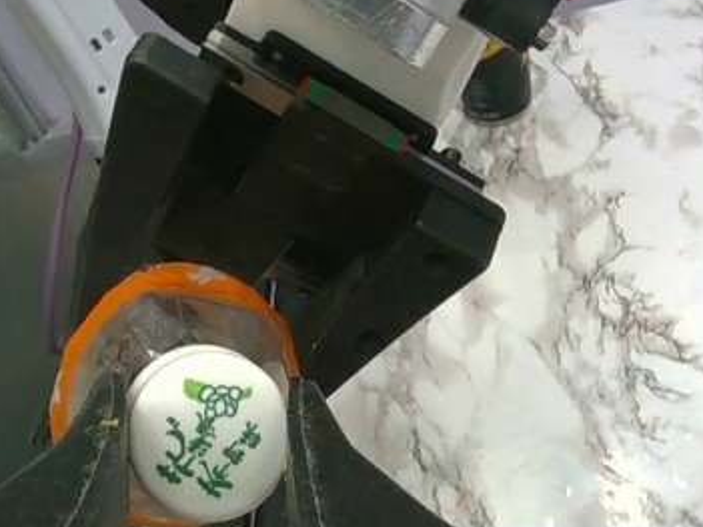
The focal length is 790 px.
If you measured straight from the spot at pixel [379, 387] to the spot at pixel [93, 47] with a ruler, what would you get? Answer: Around 277 mm, point to point.
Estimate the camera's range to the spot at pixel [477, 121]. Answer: Roughly 668 mm.
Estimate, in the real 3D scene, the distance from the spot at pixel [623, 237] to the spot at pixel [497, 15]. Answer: approx 428 mm
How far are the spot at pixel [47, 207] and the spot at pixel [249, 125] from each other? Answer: Just about 597 mm.
